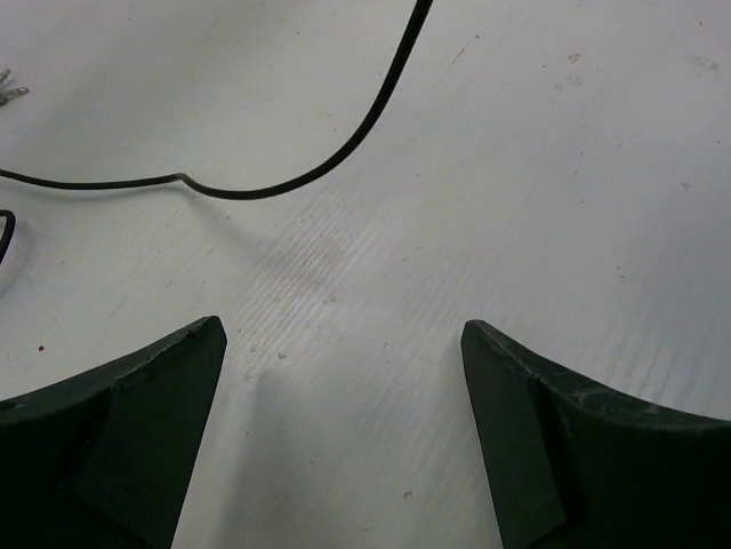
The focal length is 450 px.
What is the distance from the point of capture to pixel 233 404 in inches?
6.45

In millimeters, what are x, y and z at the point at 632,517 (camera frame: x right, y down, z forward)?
(38, 33, 61)

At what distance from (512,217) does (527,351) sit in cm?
8.2

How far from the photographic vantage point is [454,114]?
0.20 metres

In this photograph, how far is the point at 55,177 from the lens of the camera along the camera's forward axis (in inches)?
9.21

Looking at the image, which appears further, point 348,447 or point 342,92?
point 342,92

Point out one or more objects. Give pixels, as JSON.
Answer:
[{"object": "cord", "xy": [339, 159]}]

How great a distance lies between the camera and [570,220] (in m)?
0.17

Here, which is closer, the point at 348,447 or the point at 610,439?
the point at 610,439

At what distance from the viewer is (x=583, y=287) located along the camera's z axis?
0.16 meters

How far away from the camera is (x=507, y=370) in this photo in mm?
103

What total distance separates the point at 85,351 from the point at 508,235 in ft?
0.59

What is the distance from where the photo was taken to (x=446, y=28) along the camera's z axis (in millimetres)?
232

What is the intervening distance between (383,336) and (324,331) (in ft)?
0.07

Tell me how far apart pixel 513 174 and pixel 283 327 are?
0.370ft

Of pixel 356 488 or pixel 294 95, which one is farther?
pixel 294 95

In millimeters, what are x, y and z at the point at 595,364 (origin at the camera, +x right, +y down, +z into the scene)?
(79, 28, 148)

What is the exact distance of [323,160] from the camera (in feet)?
0.68
